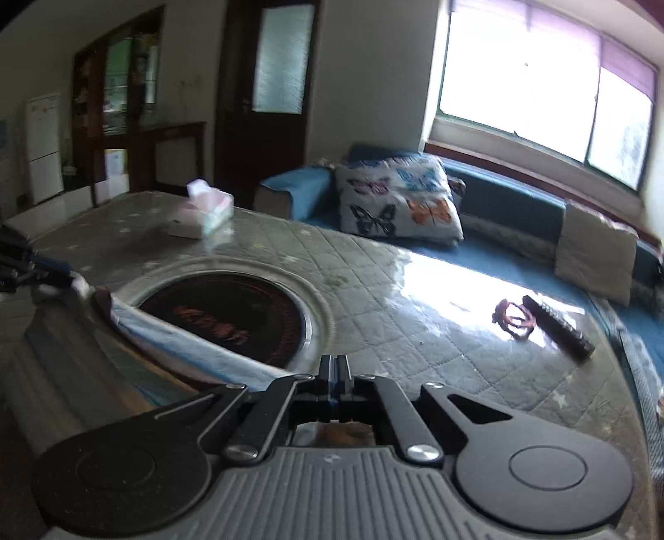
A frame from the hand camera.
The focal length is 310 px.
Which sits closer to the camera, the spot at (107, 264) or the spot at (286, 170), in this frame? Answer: the spot at (107, 264)
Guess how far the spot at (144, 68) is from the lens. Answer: roughly 2.26 meters
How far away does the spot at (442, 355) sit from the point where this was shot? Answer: roughly 0.34 meters
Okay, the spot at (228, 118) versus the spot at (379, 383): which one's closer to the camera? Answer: the spot at (379, 383)
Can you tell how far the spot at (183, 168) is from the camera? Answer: roughly 2.43 meters
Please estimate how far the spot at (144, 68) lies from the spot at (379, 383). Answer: roughly 3.86 meters
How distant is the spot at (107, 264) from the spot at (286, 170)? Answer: roughly 2.03 meters
